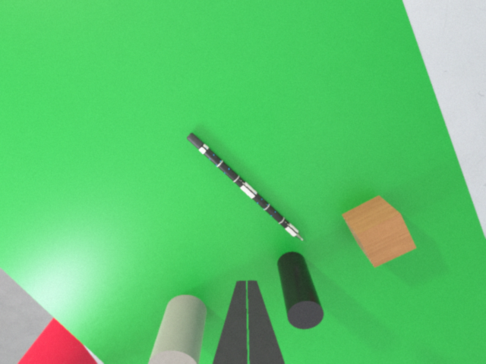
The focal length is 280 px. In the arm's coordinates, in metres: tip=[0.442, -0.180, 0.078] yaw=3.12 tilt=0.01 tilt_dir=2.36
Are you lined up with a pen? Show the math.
Pen: pixel (242, 184)
Spot straight below the gripper: (244, 201)
Gap right in the image ~ -0.001 m
Gap up in the image ~ 0.019 m
Image right, in the arm's axes = (cos(yaw), sin(yaw)) = (cos(3.12), sin(3.12)) = (-1.000, 0.022)
Image up, in the arm's axes = (-sin(yaw), cos(yaw)) = (-0.022, -1.000)
Move = gap right * image right + gap up * image up = -0.001 * (-1.000, 0.022) + 0.019 * (-0.022, -1.000) = (0.001, -0.019) m
Target = tip + move = (0.442, -0.180) + (0.001, -0.019) = (0.443, -0.199) m
Length of the move = sqrt(0.001**2 + (-0.019)**2) = 0.019 m
Lined up (within 0.02 m)? 0.019 < 0.02, so yes
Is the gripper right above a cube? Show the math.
Cube: pixel (379, 230)
Spot straight below the gripper: (244, 201)
Gap right in the image ~ 0.107 m
Gap up in the image ~ -0.013 m
Image right, in the arm's axes = (cos(yaw), sin(yaw)) = (cos(3.12), sin(3.12)) = (-1.000, 0.022)
Image up, in the arm's axes = (-sin(yaw), cos(yaw)) = (-0.022, -1.000)
Move = gap right * image right + gap up * image up = 0.107 * (-1.000, 0.022) + (-0.013) * (-0.022, -1.000) = (-0.107, 0.015) m
Target = tip + move = (0.442, -0.180) + (-0.107, 0.015) = (0.335, -0.165) m
Length of the move = sqrt((-0.107)**2 + 0.015**2) = 0.108 m
Lined up (within 0.02 m)? 0.108 >= 0.02, so no
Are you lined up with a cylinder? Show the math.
Cylinder: pixel (299, 292)
Spot straight below the gripper: (244, 201)
Gap right in the image ~ 0.041 m
Gap up in the image ~ -0.055 m
Image right, in the arm's axes = (cos(yaw), sin(yaw)) = (cos(3.12), sin(3.12)) = (-1.000, 0.022)
Image up, in the arm's axes = (-sin(yaw), cos(yaw)) = (-0.022, -1.000)
Move = gap right * image right + gap up * image up = 0.041 * (-1.000, 0.022) + (-0.055) * (-0.022, -1.000) = (-0.040, 0.056) m
Target = tip + move = (0.442, -0.180) + (-0.040, 0.056) = (0.402, -0.124) m
Length of the move = sqrt((-0.040)**2 + 0.056**2) = 0.069 m
Lined up (within 0.02 m)? 0.069 >= 0.02, so no
